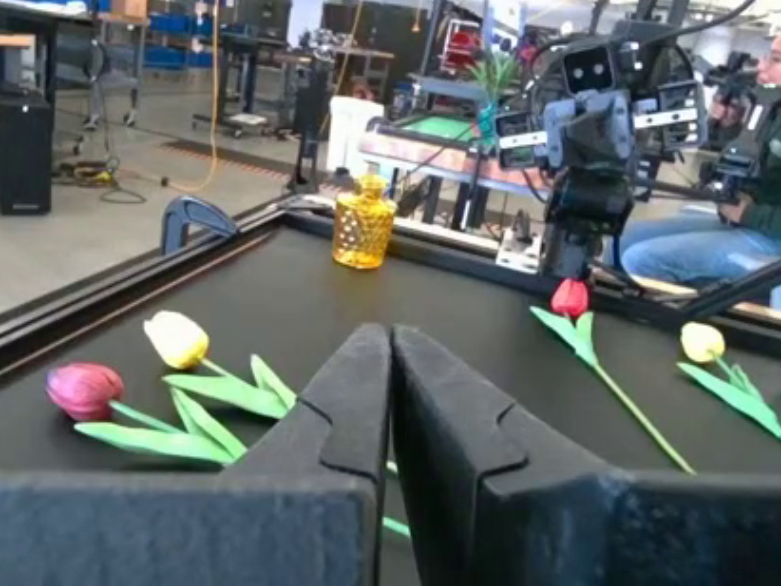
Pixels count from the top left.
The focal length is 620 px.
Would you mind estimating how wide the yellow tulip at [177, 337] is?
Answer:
3.2 centimetres
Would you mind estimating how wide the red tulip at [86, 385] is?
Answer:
4.2 centimetres
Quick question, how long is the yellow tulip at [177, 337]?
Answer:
I'd put the yellow tulip at [177, 337] at 4.9 centimetres.
